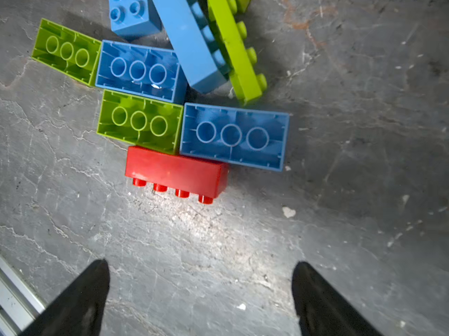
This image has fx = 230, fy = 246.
If the green brick @ (249, 83) were spun around to face directly away from the narrow lime green lego @ (66, 50), which side of the picture would it be facing, right or left?
right

Would a rule saying the gripper must be to the right of the narrow lime green lego @ (66, 50), in the camera's view, be satisfied?
yes

